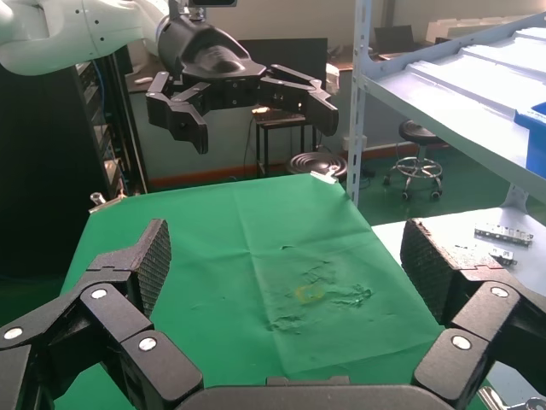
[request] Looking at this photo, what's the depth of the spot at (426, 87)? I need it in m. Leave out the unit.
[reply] 0.64
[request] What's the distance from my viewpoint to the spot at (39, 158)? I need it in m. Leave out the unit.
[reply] 1.72
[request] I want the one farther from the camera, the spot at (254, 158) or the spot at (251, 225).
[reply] spot at (254, 158)
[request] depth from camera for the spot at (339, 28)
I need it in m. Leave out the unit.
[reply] 2.61
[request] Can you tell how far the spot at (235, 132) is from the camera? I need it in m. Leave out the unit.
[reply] 2.83
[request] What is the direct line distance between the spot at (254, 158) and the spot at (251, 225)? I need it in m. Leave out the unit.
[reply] 2.19
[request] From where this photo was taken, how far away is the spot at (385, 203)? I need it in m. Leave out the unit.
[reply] 2.74
